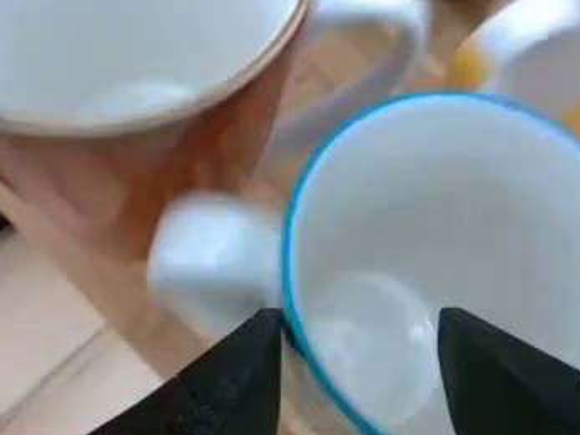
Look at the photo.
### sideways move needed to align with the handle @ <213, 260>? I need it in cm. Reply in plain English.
Lining my fingers up with the handle @ <213, 260> takes a sideways move of 3.3 centimeters left.

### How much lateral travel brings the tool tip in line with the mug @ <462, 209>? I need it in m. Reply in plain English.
The side-to-side move that centers the gripper on the mug @ <462, 209> is 0.031 meters right.

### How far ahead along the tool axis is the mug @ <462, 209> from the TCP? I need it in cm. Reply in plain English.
Counting only the direction the gripper points, the mug @ <462, 209> is ahead of the jaw tips by 4.8 centimeters.

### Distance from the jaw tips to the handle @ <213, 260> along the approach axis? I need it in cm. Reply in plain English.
Along the tool axis, the handle @ <213, 260> sits beyond the tool tip by 1.7 centimeters.

